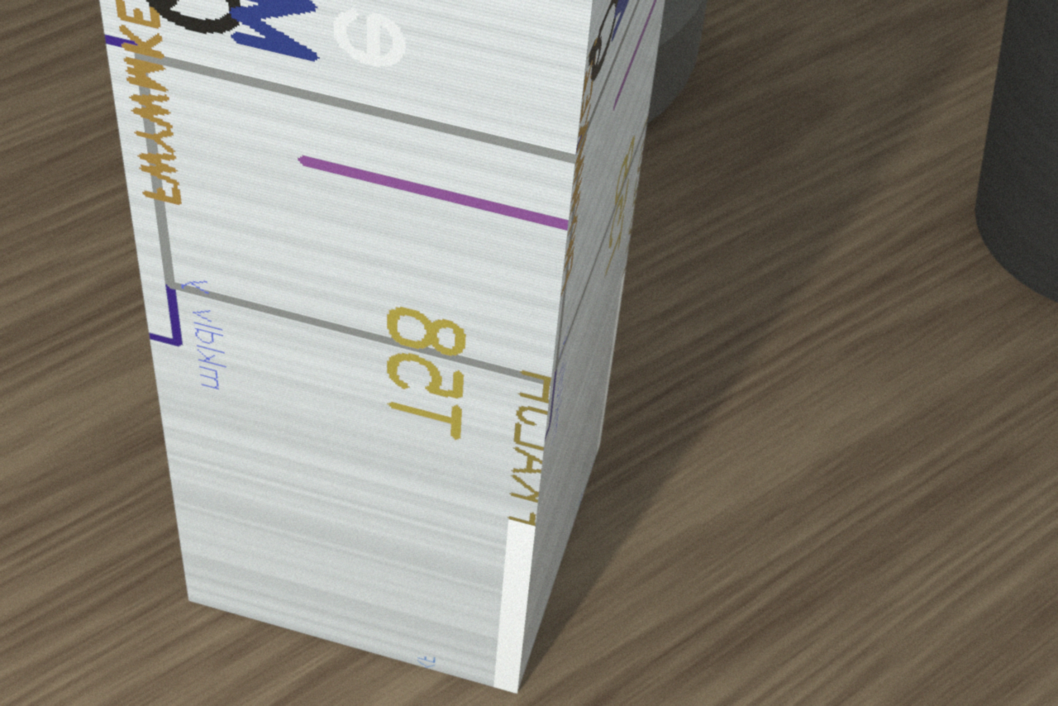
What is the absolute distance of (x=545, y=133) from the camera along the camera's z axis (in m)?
0.26

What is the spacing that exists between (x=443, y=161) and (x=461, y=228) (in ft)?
0.04

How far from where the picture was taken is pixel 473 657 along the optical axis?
0.37 meters

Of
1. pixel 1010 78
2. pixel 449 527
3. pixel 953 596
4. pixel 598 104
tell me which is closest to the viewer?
pixel 598 104

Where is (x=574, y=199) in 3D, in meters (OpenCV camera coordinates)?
(0.007, -0.023, 0.275)

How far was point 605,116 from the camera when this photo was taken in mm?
286

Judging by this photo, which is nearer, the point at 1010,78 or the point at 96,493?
the point at 96,493

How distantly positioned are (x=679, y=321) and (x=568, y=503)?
3.35 inches

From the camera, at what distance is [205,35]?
267 mm

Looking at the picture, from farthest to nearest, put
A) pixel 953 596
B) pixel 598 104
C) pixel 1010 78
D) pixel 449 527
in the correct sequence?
pixel 1010 78 → pixel 953 596 → pixel 449 527 → pixel 598 104

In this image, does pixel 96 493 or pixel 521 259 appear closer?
pixel 521 259

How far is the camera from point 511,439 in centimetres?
31.7

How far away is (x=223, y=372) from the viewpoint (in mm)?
326

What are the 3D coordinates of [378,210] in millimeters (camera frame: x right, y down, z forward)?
(-24, -23, 284)

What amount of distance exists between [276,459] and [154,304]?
0.137 feet

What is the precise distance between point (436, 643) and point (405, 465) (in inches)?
2.31

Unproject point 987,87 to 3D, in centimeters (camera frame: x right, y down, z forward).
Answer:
(13.3, -7.7, 52.2)

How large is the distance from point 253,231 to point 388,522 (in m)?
0.07

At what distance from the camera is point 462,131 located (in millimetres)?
266

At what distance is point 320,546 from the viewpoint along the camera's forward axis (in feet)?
1.18

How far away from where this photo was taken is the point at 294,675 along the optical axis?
1.247 feet

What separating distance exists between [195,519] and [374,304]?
0.09m

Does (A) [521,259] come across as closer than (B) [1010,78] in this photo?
Yes
